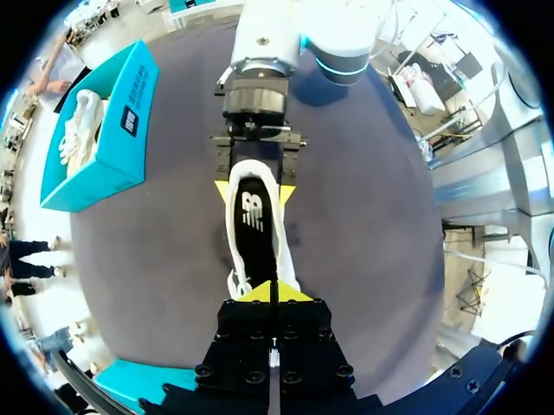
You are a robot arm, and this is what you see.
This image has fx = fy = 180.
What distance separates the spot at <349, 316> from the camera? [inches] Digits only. 11.5
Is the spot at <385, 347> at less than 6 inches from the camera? No
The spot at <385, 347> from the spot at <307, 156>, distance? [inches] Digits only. 18.7
